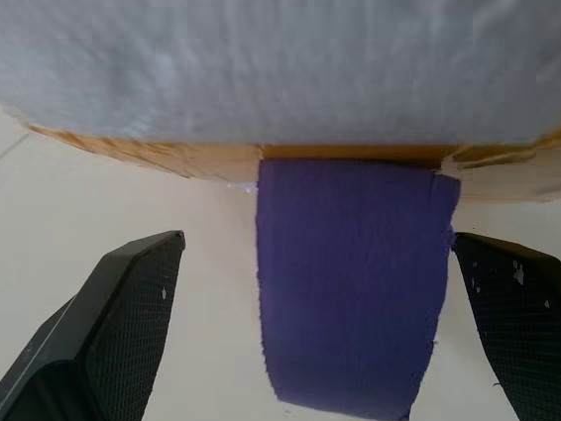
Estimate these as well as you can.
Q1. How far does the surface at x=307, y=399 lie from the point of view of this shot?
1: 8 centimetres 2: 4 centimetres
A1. 1: 8 centimetres

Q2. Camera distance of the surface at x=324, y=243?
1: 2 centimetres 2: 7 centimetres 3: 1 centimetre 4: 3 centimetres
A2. 2: 7 centimetres

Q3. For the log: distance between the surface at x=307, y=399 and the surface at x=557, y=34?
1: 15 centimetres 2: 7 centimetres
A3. 2: 7 centimetres

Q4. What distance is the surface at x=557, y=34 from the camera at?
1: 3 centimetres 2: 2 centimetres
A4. 1: 3 centimetres

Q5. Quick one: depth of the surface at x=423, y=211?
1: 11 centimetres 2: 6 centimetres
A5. 2: 6 centimetres

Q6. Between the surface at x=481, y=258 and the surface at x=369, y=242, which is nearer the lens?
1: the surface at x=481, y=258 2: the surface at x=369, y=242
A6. 2: the surface at x=369, y=242

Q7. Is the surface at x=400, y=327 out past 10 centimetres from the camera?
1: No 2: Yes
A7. 1: No

